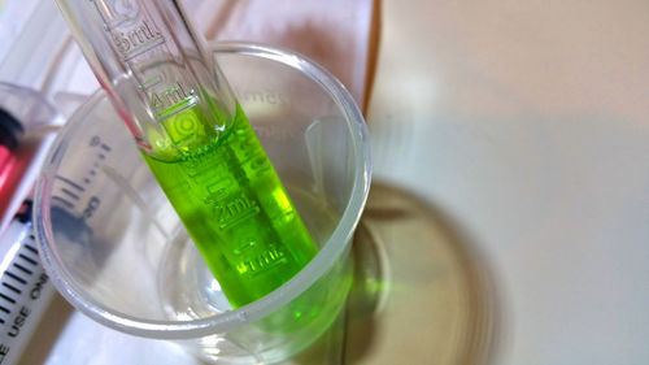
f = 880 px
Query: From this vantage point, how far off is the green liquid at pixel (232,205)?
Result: 9.7 cm
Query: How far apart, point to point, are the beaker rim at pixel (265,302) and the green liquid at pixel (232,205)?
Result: 1.5 cm
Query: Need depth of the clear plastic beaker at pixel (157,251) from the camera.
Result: 11.4 cm
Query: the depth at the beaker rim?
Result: 8.6 cm
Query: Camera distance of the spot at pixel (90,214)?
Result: 11.0 cm
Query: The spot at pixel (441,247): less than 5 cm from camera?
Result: No
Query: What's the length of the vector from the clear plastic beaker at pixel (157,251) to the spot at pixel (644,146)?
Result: 6.2 cm
